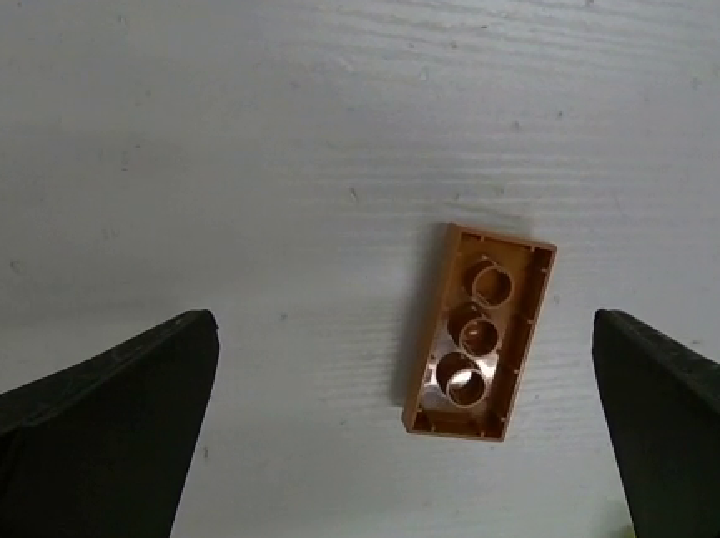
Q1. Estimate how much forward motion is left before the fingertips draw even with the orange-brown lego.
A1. 2.1cm

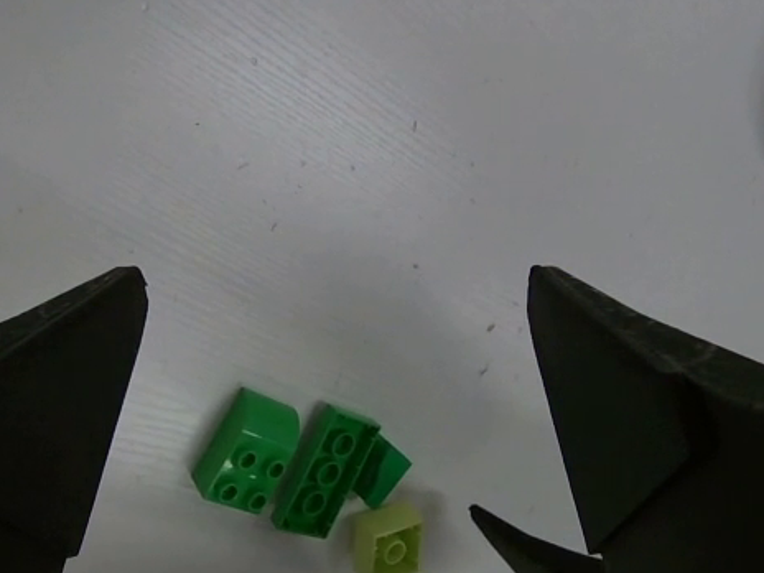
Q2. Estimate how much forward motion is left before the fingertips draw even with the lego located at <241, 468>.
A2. 0.8cm

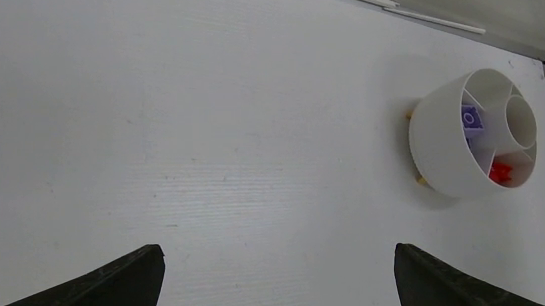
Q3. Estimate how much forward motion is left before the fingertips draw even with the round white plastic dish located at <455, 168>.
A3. 23.5cm

